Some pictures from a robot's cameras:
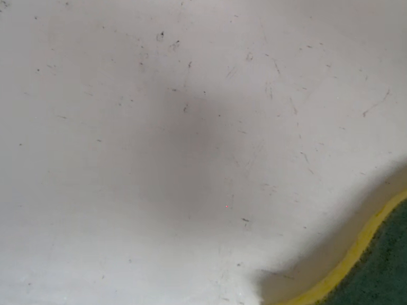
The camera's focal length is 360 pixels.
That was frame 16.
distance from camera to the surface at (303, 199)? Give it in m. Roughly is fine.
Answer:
0.17
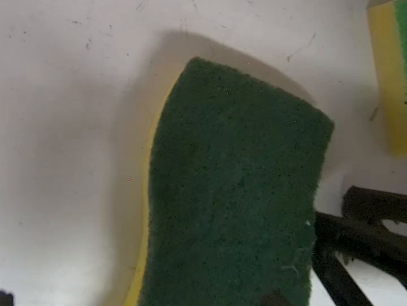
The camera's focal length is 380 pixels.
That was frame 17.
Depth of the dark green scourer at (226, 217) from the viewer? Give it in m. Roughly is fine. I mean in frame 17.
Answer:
0.14
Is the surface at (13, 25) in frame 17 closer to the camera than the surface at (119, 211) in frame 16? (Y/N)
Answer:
Y
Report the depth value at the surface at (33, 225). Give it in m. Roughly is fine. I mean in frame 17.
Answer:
0.14
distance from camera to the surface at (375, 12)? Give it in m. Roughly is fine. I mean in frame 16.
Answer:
0.18
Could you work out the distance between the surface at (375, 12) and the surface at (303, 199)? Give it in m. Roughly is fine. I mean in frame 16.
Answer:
0.10
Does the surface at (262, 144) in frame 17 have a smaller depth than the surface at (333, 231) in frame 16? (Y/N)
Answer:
Y
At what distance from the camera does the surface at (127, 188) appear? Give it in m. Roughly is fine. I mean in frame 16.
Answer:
0.17
